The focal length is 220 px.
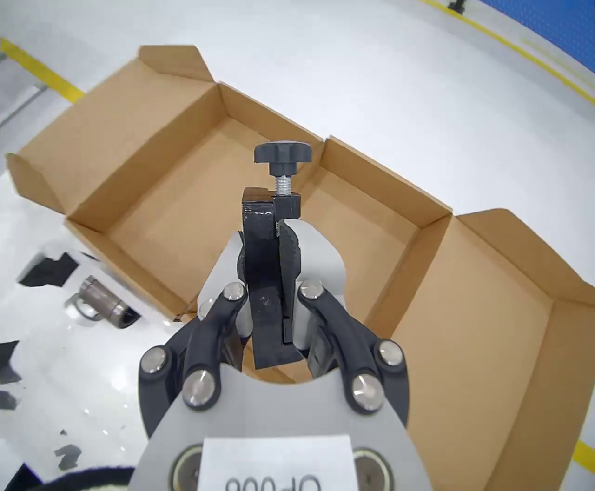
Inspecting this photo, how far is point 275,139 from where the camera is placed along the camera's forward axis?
1.323 feet

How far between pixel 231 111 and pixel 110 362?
44.9 centimetres

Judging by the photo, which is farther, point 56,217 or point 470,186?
point 470,186

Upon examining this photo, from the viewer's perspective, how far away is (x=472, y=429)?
9.32 inches

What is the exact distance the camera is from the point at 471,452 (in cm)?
22.9

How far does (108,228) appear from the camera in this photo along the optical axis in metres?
0.35

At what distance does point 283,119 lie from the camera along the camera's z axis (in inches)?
14.00

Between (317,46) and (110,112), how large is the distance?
59.87 inches

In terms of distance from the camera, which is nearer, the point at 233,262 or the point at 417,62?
the point at 233,262

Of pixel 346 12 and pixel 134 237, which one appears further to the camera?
pixel 346 12

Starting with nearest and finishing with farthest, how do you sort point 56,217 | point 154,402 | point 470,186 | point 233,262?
point 154,402 < point 233,262 < point 56,217 < point 470,186

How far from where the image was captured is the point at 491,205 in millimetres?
1091

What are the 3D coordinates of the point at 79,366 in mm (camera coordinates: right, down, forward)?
(-287, 178, 297)

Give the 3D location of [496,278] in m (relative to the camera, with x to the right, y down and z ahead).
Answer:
(0.292, 0.054, 0.287)

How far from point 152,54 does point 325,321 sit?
58.8 cm

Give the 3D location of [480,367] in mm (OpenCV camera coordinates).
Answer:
(244, 160, 256)

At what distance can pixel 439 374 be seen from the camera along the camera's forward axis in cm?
24.9

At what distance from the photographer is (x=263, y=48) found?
1.38 meters

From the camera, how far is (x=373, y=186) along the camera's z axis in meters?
0.35

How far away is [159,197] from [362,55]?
1682mm

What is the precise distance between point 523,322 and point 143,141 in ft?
1.99

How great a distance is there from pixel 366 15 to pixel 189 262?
2.19 metres

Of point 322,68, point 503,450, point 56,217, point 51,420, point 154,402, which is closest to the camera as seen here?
point 154,402
